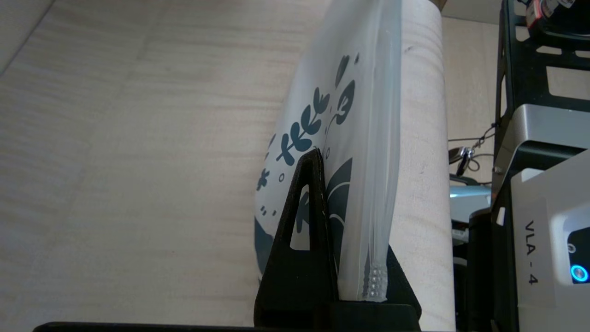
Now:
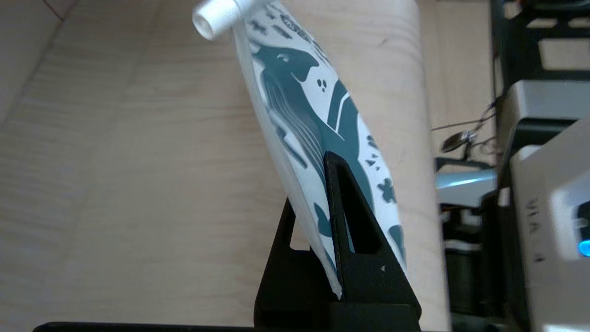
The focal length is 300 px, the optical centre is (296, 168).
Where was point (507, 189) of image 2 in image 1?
[503, 208]
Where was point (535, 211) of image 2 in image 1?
[532, 233]
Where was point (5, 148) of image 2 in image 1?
out of view
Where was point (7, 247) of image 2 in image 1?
out of view
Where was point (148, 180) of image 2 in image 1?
[153, 167]
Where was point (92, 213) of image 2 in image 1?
[87, 196]
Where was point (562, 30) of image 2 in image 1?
[568, 59]
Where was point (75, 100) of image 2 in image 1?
[75, 71]
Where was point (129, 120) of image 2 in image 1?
[135, 99]
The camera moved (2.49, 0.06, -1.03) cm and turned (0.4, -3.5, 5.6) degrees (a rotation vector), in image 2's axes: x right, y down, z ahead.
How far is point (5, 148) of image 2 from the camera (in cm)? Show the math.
Same point in image 1: out of view, so can't triangulate
Estimated depth ≈ 25.1 cm
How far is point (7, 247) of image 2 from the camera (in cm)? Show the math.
Same point in image 1: out of view, so can't triangulate
Estimated depth ≈ 21.3 cm
